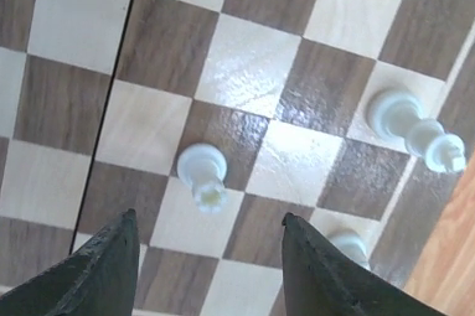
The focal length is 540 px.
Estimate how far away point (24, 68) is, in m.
0.176
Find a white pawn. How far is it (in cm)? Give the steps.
Pixel: (200, 162)
Opposite edges: (202, 144), (202, 210)
Apparent size = 210 − 144 = 66 px
Physical size ≈ 2.4 cm
Distance from the camera = focal length × physical size ÷ apparent size = 540 × 2.4 ÷ 66 = 19.6 cm
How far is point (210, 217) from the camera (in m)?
0.208
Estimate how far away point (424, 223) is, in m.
0.225
